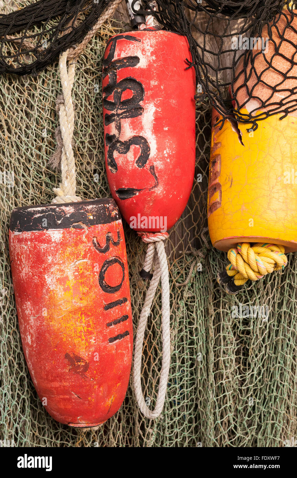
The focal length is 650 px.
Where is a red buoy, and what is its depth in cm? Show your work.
Pixel: (74, 306)
Edge pixels: (62, 205), (87, 425)
Size in the image = √((87 - 62)² + (425 - 205)²) = 221 px
True size ≈ 27.1 cm
Distance = focal length · true size / size in the image = 650 · 27.1 / 221 = 79.7 cm
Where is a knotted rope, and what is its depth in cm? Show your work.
Pixel: (145, 312)
Edge pixels: (150, 417), (158, 232)
Size in the image = √((158 - 150)² + (417 - 232)²) = 185 px
True size ≈ 25.1 cm
Distance = focal length · true size / size in the image = 650 · 25.1 / 185 = 88.2 cm
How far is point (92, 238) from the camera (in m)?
0.795
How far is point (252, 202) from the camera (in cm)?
83.4
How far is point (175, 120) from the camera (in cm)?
83.8
